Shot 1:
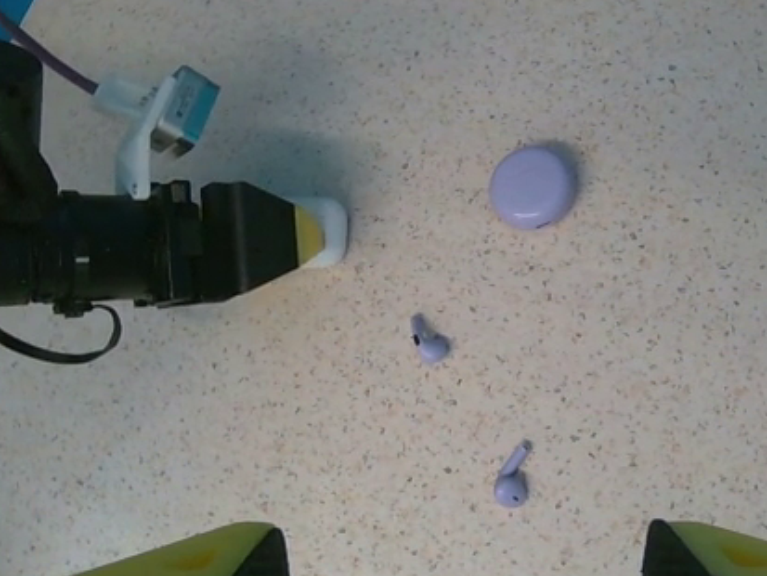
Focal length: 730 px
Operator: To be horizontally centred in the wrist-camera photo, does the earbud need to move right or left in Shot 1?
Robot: Left
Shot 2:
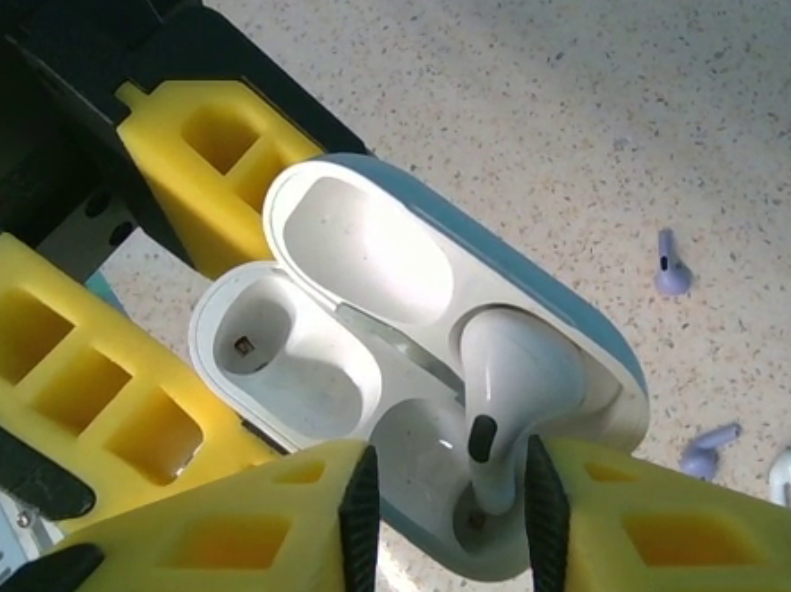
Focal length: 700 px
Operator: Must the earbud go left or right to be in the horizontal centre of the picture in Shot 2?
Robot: Left
